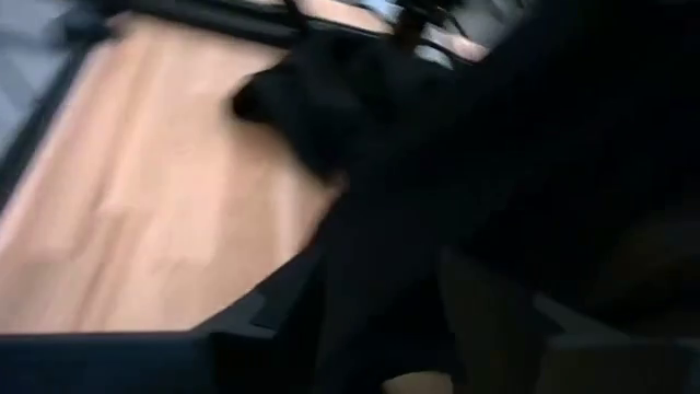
Along the viewing direction, how far away is the surface at (270, 241), in cm?
Answer: 29.7
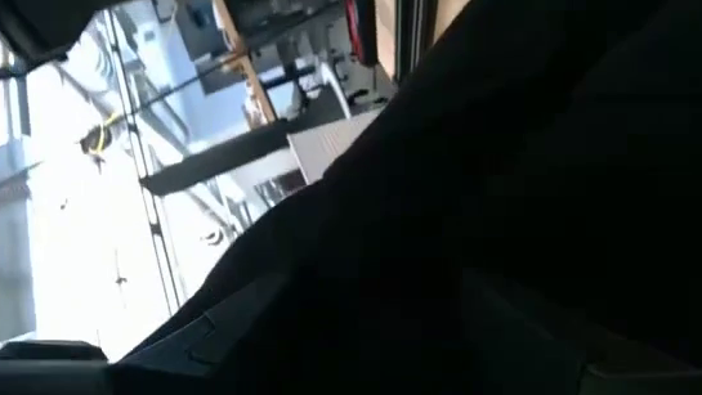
Along the viewing direction, how far away is the surface at (8, 318), in cm?
Answer: 289.6
